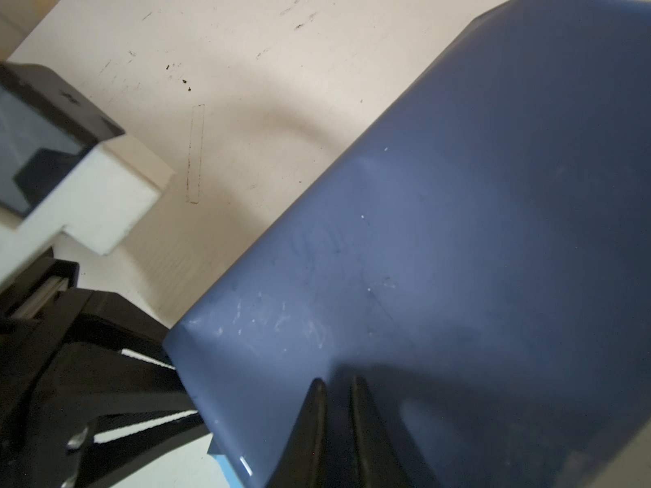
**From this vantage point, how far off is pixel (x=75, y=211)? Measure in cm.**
About 8.5cm.

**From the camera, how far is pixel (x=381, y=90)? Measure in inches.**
Approximately 8.1in.

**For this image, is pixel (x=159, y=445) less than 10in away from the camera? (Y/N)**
Y

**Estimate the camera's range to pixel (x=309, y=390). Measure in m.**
0.090m, roughly.

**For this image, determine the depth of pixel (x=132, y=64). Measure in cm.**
Pixel (x=132, y=64) sits about 28.7cm away.

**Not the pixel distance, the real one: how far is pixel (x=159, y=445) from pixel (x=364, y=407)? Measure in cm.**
Roughly 10.6cm.

